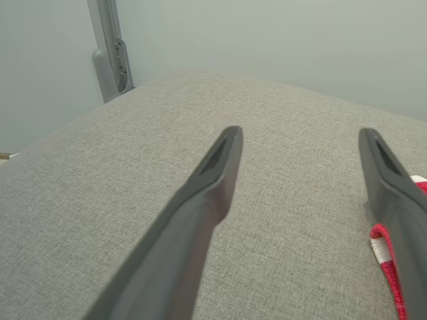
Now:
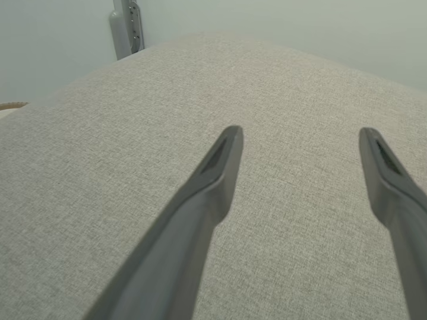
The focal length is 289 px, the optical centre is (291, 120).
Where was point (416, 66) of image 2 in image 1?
[411, 84]
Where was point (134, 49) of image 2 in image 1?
[121, 87]
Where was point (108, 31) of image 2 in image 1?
[93, 69]
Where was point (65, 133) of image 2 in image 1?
[26, 209]
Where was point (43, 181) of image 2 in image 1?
out of view
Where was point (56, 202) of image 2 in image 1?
[10, 301]
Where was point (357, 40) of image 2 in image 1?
[348, 61]
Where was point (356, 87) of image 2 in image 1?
[348, 122]
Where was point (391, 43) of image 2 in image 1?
[383, 63]
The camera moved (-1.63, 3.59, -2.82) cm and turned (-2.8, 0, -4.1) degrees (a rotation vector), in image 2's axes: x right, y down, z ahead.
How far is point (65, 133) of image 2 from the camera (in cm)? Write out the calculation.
Match in image 1: (26, 209)
Lens distortion: too large to triangulate
Depth ≈ 26.3 cm
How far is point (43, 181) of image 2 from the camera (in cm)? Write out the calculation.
Match in image 1: out of view, so can't triangulate
Depth ≈ 22.1 cm
